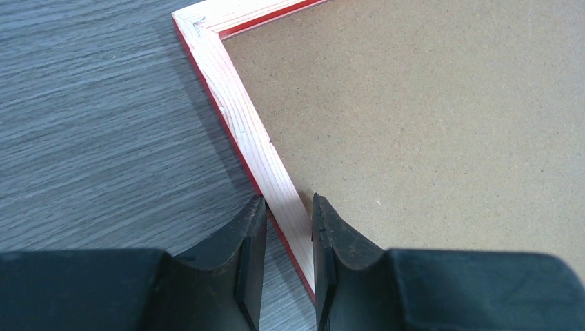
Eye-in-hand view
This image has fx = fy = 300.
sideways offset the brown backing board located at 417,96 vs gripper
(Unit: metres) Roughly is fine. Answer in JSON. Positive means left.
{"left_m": -0.08}

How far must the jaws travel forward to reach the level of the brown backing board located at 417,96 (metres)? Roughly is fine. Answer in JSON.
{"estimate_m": 0.06}

